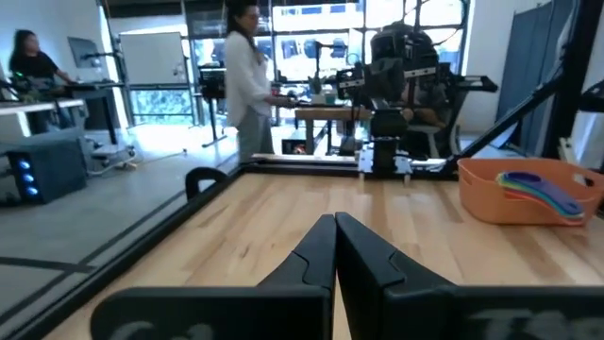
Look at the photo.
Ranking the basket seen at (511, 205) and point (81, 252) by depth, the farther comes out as point (81, 252).
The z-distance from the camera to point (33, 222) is 2.35 m.
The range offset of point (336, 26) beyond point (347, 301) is 3.84 m.
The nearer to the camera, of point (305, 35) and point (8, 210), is point (8, 210).
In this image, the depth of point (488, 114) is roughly 4.06 m.
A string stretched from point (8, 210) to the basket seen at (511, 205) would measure 3.55 m.
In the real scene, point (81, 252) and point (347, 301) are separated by 2.38 m, point to point.
